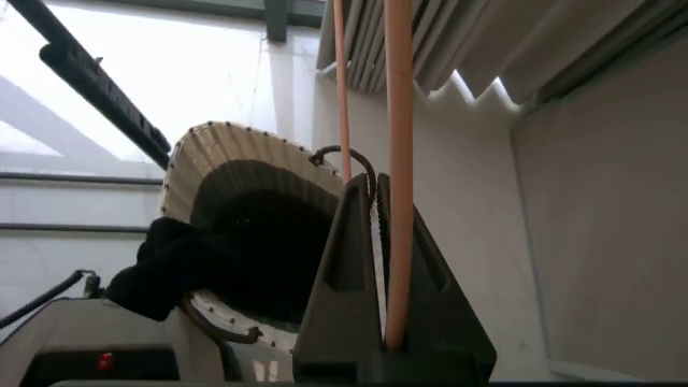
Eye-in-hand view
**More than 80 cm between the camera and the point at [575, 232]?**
Yes.

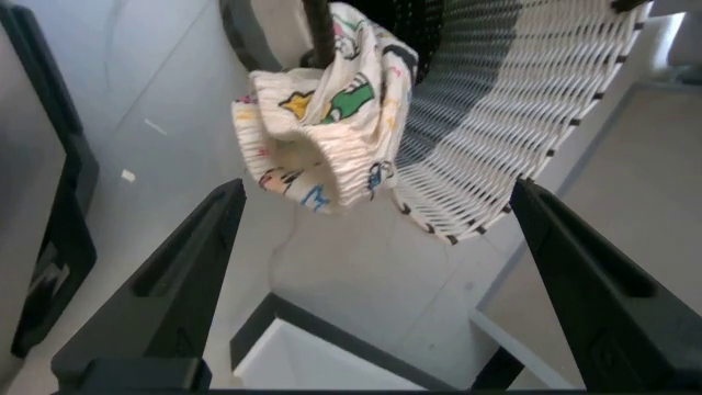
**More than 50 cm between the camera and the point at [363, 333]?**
Yes.

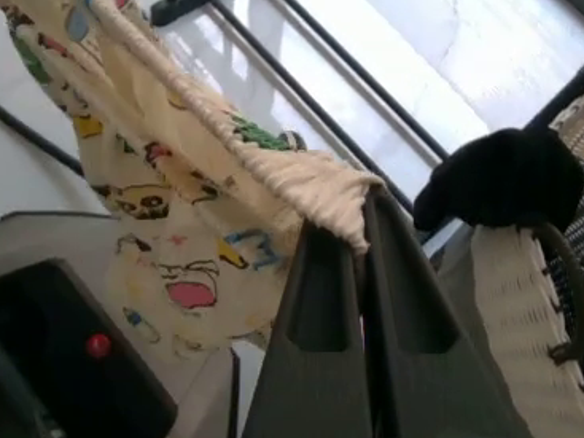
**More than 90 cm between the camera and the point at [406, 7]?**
Yes.

